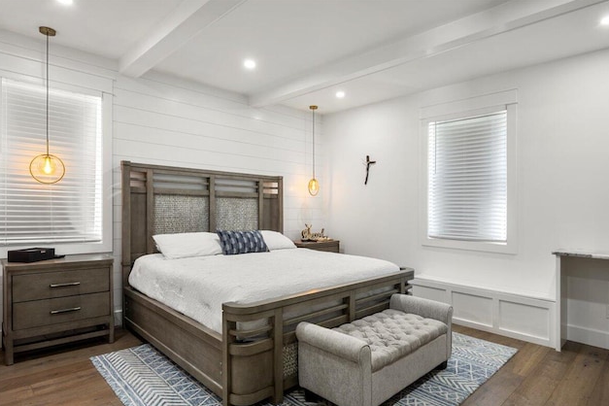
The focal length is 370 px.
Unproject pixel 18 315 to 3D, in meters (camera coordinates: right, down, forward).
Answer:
(-2.31, 0.91, 3.00)

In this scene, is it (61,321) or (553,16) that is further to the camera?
(61,321)

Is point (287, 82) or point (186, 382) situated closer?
point (186, 382)

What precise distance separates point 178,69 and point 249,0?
173cm

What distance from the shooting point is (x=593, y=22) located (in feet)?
9.92

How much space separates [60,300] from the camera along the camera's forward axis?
10.5ft

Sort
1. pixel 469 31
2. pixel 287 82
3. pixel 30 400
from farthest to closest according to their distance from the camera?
pixel 287 82 > pixel 469 31 > pixel 30 400

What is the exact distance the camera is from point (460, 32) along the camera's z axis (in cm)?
302

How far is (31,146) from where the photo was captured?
3501 millimetres

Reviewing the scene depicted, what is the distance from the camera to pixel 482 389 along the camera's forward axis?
2657 mm

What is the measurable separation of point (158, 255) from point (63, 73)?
203cm

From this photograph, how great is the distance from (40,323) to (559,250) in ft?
15.3

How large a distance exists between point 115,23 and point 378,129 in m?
3.47

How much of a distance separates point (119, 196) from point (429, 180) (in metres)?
3.70

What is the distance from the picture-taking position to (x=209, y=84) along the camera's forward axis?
469 centimetres

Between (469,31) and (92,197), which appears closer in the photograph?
(469,31)

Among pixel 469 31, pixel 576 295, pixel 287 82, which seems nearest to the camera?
pixel 469 31

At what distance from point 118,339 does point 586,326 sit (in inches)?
178

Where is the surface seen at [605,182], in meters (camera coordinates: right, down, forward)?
(2.82, -0.20, 3.48)

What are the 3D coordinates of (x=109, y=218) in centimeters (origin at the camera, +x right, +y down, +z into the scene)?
(-203, 16, 388)

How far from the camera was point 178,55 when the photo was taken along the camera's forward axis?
3.86 metres

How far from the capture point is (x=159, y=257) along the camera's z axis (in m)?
3.72

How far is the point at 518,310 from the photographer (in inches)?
145
